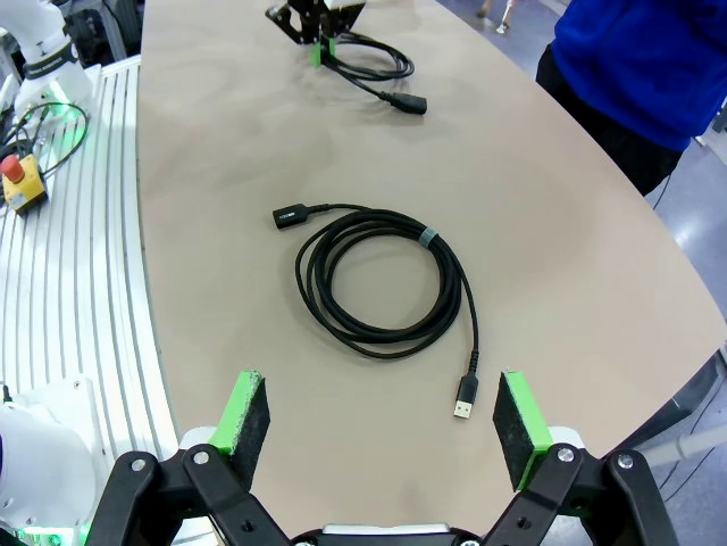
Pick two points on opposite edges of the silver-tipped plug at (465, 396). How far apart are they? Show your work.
Actual size ≈ 3.9 cm
Edge pixels: (461, 418), (472, 371)
Apparent size = √((472 - 461)² + (418 - 371)²) = 48 px
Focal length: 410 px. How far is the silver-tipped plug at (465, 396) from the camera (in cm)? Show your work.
Depth = focal length · actual size / apparent size = 410 · 3.9 / 48 = 33.3 cm
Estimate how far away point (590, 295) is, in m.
0.382
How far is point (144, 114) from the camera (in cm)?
47.8
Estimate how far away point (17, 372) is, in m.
0.424
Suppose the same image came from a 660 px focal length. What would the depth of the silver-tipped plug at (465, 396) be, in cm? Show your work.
Depth = focal length · actual size / apparent size = 660 · 3.9 / 48 = 53.6 cm
